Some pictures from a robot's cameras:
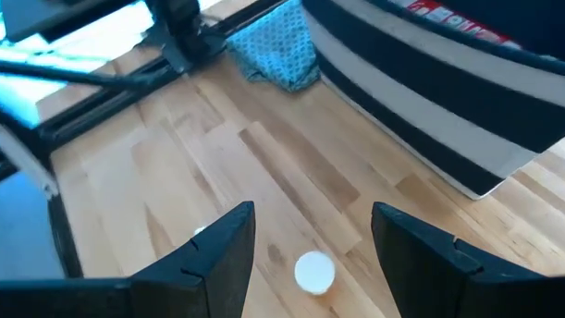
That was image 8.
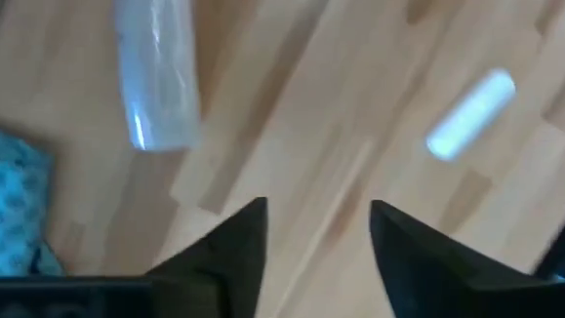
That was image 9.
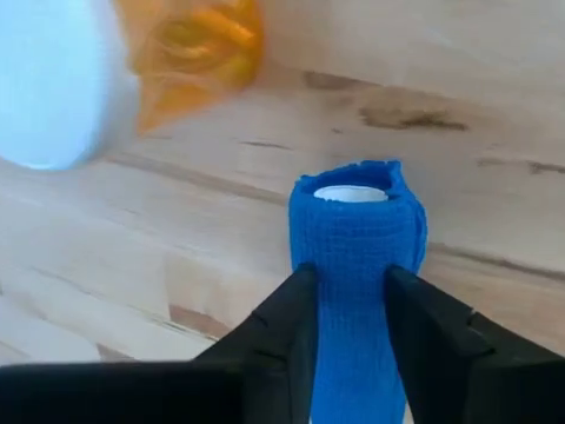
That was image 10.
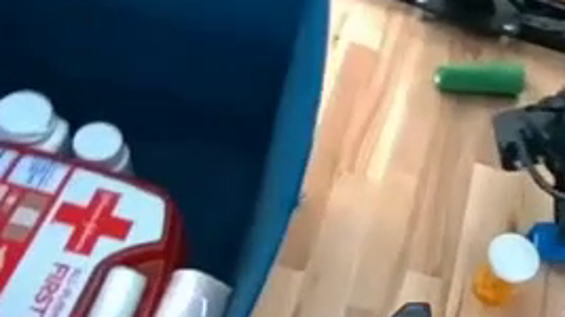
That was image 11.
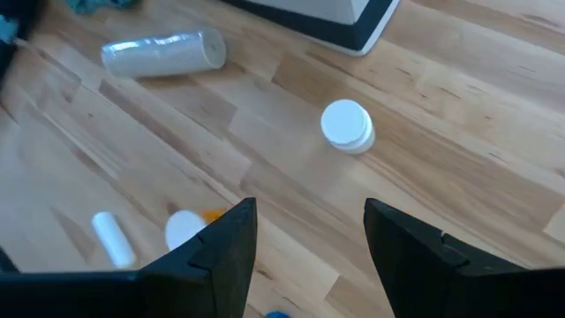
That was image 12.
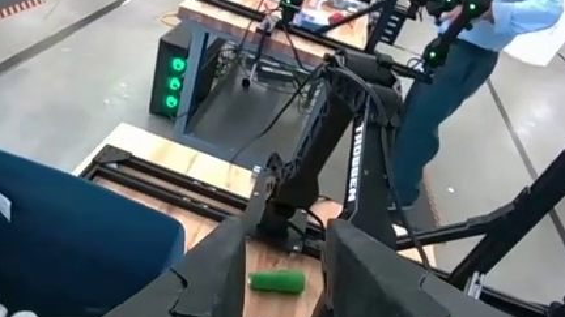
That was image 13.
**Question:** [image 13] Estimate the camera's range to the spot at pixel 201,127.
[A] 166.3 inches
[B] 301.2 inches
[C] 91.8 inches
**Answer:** C

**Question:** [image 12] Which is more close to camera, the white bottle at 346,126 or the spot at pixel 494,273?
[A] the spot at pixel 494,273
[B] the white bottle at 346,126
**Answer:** A

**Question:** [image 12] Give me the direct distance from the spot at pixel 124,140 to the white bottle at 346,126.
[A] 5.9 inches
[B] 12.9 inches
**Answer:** B

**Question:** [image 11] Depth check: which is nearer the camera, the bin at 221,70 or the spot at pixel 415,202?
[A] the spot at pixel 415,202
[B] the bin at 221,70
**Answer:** B

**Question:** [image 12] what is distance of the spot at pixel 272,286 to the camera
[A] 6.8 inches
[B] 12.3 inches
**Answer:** B

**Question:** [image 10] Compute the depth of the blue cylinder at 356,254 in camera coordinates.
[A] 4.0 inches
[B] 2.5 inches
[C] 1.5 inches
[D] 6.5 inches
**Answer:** A

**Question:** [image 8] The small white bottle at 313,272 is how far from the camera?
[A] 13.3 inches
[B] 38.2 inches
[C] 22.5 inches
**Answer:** A

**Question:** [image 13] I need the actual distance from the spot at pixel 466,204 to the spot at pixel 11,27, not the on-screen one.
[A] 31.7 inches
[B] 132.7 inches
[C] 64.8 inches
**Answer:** B

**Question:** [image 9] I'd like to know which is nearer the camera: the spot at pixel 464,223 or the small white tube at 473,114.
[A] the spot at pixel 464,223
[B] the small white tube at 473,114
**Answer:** B

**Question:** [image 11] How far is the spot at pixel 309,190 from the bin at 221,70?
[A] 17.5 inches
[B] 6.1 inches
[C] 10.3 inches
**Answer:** B

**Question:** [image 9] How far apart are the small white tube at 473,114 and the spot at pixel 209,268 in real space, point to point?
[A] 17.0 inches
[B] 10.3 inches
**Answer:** B

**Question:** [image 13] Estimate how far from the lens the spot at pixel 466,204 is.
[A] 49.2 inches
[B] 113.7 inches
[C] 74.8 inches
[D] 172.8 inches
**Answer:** B

